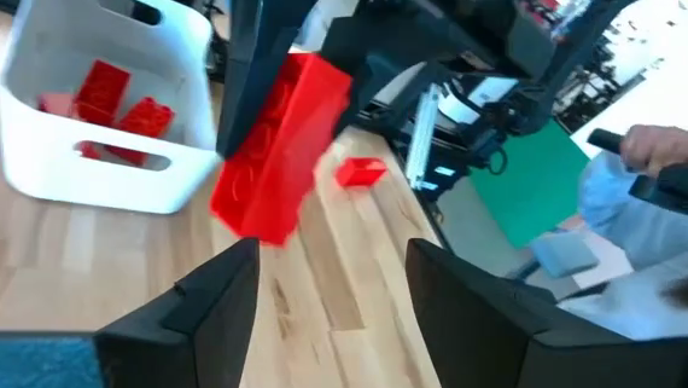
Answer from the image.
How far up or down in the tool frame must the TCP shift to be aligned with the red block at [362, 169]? Move the gripper 8.0 centimetres down.
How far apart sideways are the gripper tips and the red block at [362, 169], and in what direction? Maybe 5.7 centimetres right.
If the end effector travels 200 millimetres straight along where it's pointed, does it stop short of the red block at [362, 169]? yep
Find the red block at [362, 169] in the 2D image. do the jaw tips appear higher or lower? The jaw tips are lower in the 2D image.
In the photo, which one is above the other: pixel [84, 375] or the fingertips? The fingertips appear above pixel [84, 375] in the photo.
